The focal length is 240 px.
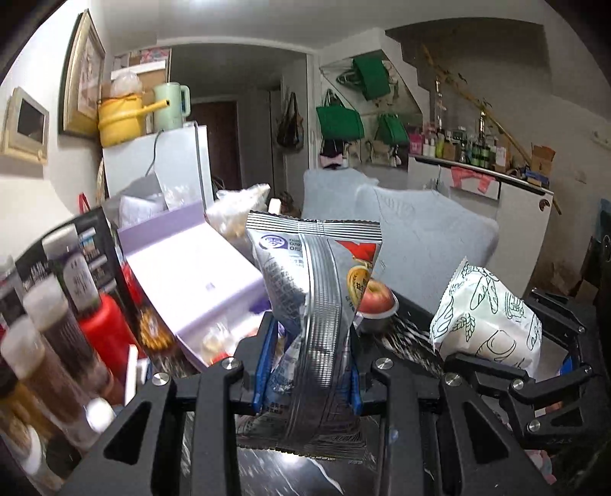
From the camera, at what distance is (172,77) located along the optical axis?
1.690 meters

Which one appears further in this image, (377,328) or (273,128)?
(273,128)

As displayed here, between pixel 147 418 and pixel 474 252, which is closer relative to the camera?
pixel 147 418

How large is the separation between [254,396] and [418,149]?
197.0 cm

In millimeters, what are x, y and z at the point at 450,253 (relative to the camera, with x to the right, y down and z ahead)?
(373, -12, 518)

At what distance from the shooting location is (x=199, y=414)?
5.3 cm

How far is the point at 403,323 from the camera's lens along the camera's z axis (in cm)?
42.7

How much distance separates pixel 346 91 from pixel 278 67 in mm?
877

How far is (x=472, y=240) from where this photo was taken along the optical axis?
1.524 feet

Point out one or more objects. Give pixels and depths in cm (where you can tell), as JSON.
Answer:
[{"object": "red container", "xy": [104, 332]}, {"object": "open lilac box", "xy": [199, 282], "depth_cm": 41.9}, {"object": "pale cushion", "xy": [427, 237], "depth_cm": 57.2}, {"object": "small metal bowl", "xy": [376, 320], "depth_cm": 38.2}, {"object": "dark marbled bench", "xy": [290, 473]}, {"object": "apple", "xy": [376, 298], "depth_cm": 38.0}]

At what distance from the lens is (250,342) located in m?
0.091

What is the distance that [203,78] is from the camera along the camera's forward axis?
1.999m

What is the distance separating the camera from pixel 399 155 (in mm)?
2409

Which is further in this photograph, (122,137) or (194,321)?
(122,137)

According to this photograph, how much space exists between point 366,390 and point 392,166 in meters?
2.650

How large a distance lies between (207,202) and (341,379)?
114.7 cm

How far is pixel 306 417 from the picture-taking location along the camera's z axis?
7.1 centimetres

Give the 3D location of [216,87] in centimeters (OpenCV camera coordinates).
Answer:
(-126.3, -243.7, 253.1)
